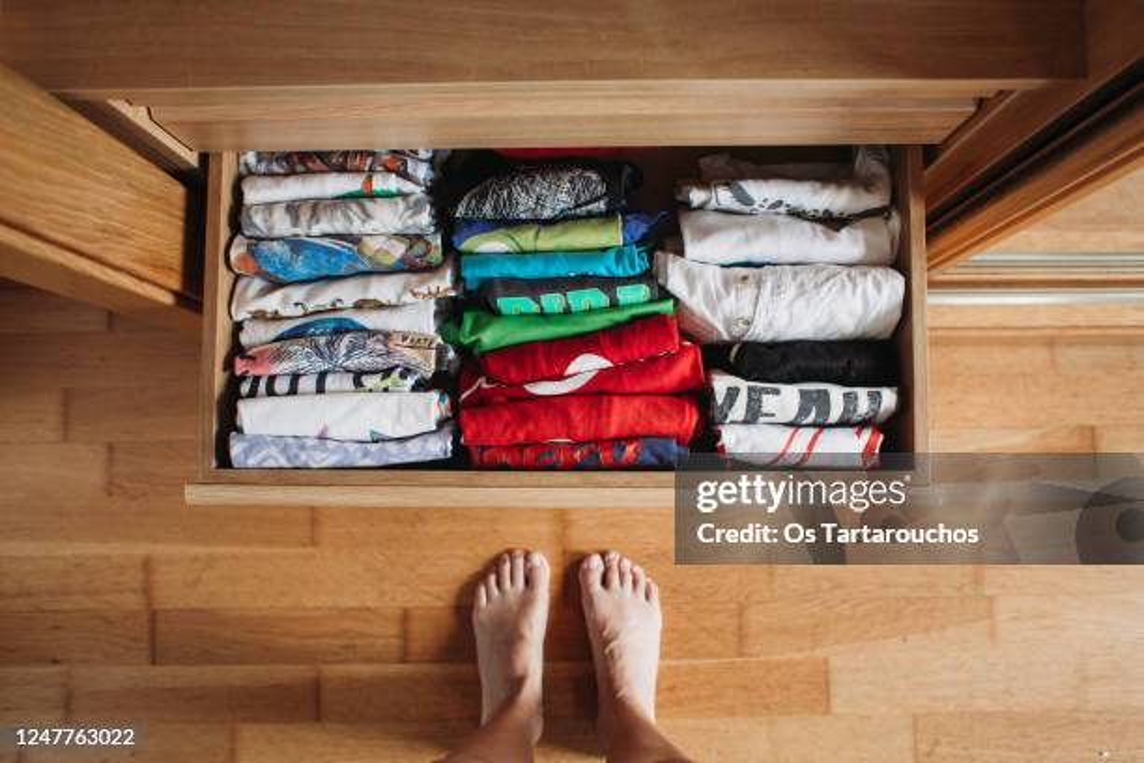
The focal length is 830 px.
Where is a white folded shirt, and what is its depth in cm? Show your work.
Pixel: (782, 302)
Endpoints: (660, 283), (900, 305)
Apparent span = sqrt((900 - 660)**2 + (305 - 283)**2) = 241 px
True span ~ 26.1 cm
Depth = focal length * true span / apparent span = 830 * 26.1 / 241 = 89.9 cm
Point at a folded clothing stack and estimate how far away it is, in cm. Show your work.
Pixel: (791, 305)
Endpoints: (772, 167), (814, 462)
Apparent span = sqrt((814 - 772)**2 + (462 - 167)**2) = 298 px
True span ~ 32.9 cm
Depth = focal length * true span / apparent span = 830 * 32.9 / 298 = 91.6 cm
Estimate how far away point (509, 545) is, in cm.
127.7
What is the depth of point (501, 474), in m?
0.901
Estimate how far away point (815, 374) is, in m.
0.919
